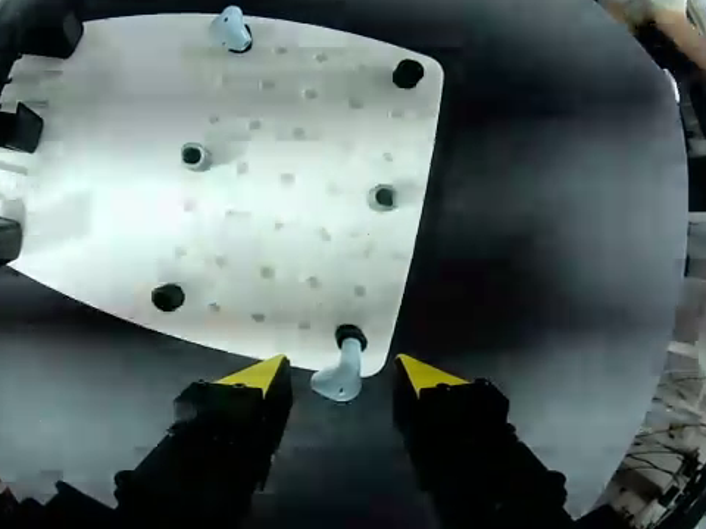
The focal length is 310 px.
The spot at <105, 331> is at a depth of 4.8 in.
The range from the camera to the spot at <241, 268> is 5.0 in.
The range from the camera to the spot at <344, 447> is 5.8 in.
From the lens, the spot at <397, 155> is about 5.2 in away.
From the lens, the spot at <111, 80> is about 4.1 in away.
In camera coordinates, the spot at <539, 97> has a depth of 5.8 in.
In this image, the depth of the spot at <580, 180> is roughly 6.2 in.
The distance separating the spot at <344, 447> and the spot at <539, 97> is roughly 9.3 in.
